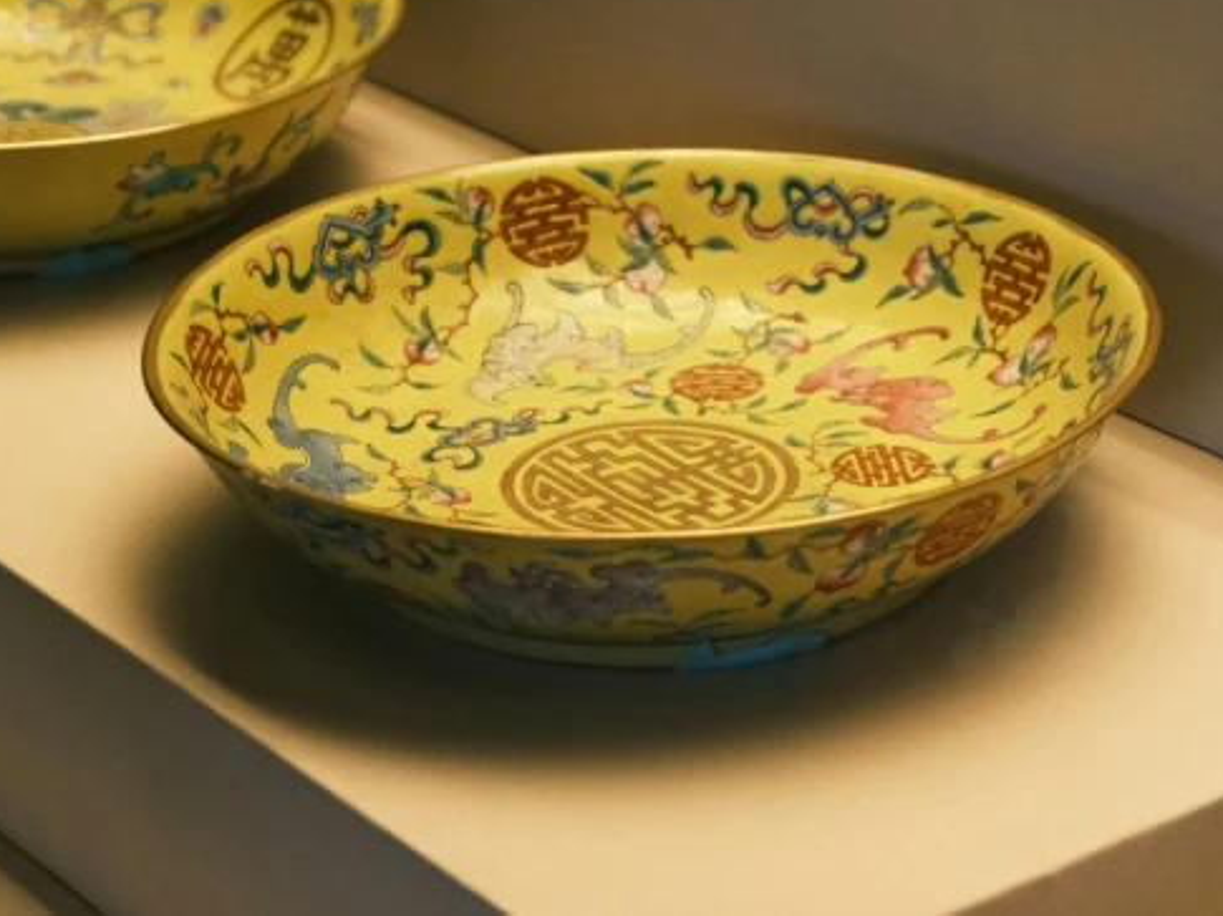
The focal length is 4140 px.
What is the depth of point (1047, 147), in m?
0.79
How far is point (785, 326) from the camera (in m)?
0.80
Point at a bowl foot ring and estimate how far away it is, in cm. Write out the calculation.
Position in the image: (669, 649)
Edge pixels: (402, 614), (916, 594)
Span in the image = √((916 - 402)² + (614 - 594)²) = 514 px
Physical span ≈ 8.7 cm
Depth = focal length × physical span / span in the image = 4140 × 8.7 / 514 = 70.1 cm
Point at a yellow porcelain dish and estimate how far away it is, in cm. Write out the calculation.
Position in the image: (651, 394)
Edge pixels: (160, 410), (1143, 372)
Span in the image = √((1143 - 160)² + (410 - 372)²) = 984 px
Physical span ≈ 18.1 cm
Depth = focal length × physical span / span in the image = 4140 × 18.1 / 984 = 76.2 cm
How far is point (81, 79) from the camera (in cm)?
92.1
